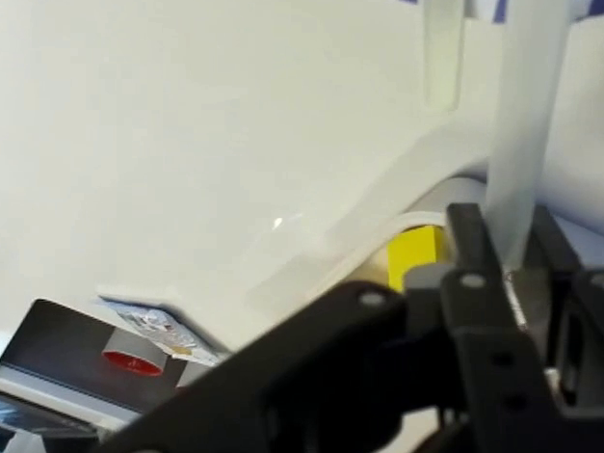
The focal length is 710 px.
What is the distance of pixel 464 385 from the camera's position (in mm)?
93

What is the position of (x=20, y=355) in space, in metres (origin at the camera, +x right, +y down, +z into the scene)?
(-0.404, 0.184, 1.082)

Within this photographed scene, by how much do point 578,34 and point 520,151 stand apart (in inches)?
2.94

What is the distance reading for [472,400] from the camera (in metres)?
0.089

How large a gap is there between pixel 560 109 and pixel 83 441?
1290mm

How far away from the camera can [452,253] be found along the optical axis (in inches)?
5.84

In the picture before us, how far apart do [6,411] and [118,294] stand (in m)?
0.879

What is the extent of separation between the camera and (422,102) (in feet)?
0.783

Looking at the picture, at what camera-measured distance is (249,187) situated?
0.331 metres

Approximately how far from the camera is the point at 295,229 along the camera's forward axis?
356 millimetres

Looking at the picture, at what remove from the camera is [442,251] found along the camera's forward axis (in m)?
0.298

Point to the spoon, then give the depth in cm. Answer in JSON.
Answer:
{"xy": [539, 26], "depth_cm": 11.9}

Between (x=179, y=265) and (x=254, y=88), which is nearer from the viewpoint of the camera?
(x=254, y=88)

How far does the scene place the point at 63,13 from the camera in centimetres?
25.7

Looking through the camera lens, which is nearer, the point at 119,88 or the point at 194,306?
the point at 119,88

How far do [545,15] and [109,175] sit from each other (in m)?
0.284

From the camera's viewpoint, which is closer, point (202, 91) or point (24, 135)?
point (202, 91)

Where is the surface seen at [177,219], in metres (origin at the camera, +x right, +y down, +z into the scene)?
(-0.066, -0.004, 0.389)
